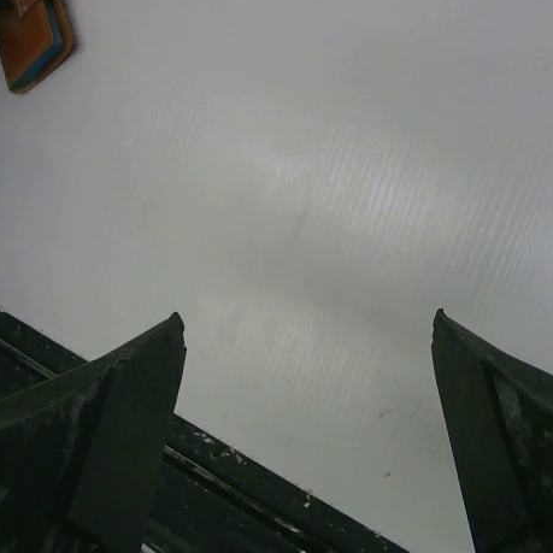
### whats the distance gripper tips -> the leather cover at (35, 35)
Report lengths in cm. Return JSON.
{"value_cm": 39.5}

